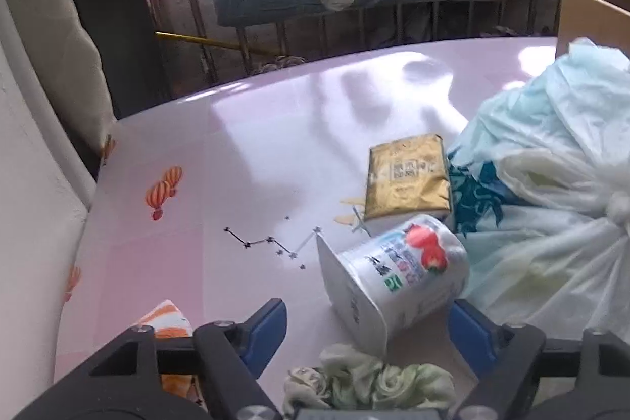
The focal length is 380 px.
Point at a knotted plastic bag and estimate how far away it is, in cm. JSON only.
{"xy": [592, 216], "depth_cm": 14.6}
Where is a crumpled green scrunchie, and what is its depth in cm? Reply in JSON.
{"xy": [369, 383], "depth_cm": 14.5}
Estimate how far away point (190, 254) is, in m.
0.245
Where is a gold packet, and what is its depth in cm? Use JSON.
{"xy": [407, 179], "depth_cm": 23.1}
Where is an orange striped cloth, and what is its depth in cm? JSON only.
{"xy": [167, 320], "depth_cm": 16.4}
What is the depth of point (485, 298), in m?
0.165
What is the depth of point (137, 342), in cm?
8.0
